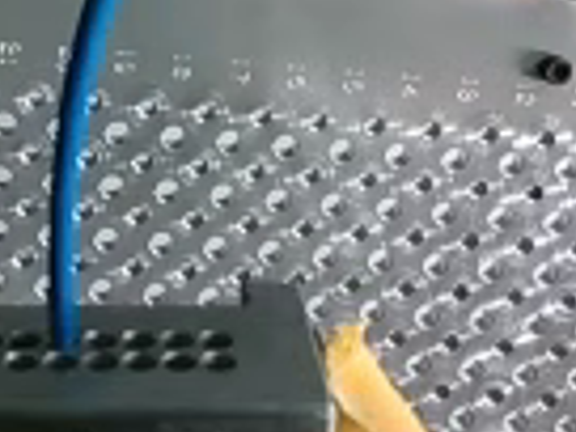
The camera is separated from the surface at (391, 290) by 47.9 cm.
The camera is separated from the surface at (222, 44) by 43.9 cm.
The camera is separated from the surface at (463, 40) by 45.3 cm.
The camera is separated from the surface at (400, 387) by 49.3 cm.
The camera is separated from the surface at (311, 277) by 47.2 cm.
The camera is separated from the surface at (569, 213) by 48.0 cm.
